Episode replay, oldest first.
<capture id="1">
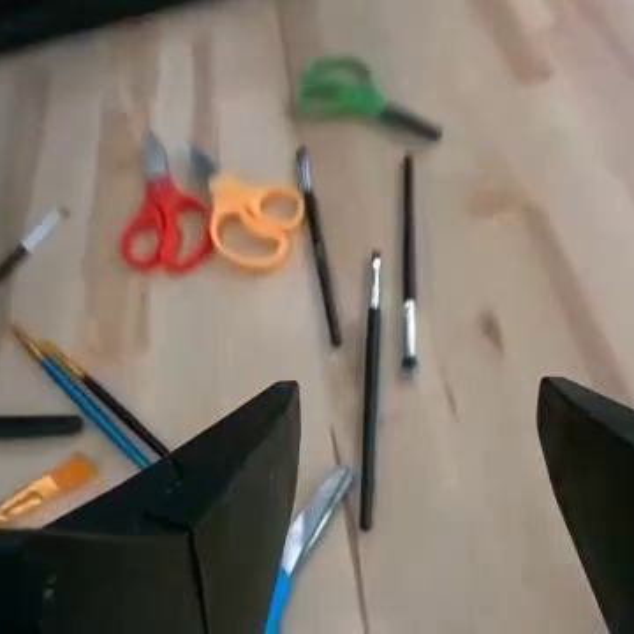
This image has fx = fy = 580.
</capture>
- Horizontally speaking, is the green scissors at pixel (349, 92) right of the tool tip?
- No.
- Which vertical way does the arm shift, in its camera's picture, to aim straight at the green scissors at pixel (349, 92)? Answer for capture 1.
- Head up to aim at the green scissors at pixel (349, 92).
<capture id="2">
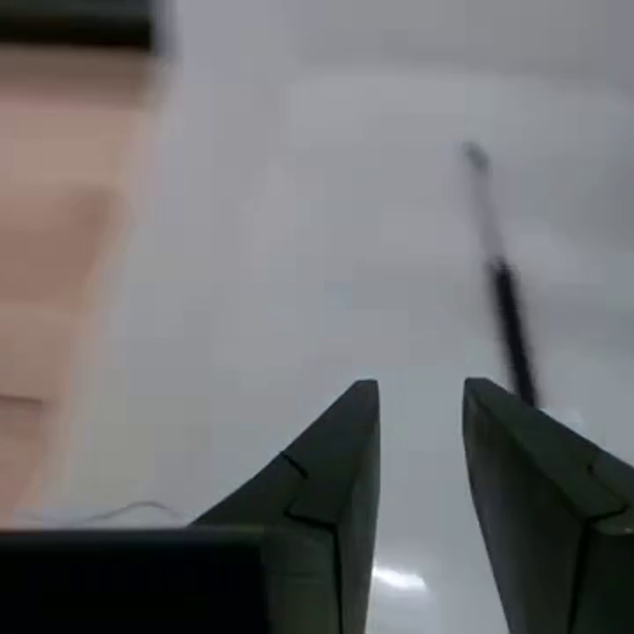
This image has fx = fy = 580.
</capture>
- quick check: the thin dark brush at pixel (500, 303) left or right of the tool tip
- Pretty sure it's right.
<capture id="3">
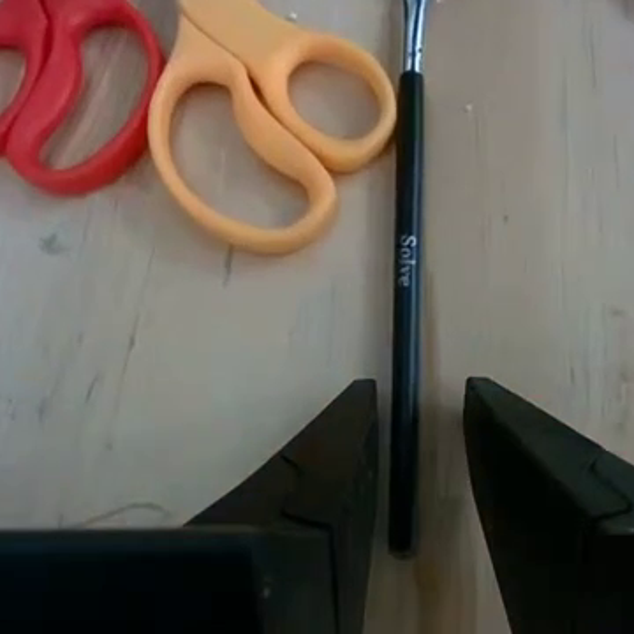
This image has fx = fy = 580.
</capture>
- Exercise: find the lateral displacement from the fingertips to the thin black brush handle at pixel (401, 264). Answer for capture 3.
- Approximately 5 millimetres left.
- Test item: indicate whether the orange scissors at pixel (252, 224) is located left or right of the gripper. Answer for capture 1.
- Left, that's it.
